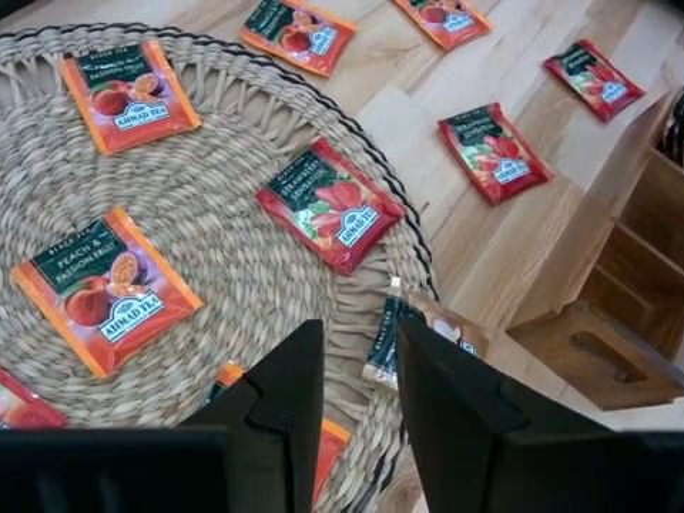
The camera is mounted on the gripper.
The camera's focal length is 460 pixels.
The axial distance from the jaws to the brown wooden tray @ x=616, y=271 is 19.1 cm.
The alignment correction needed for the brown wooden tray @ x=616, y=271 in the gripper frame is 18.8 cm right and 5.6 cm down.
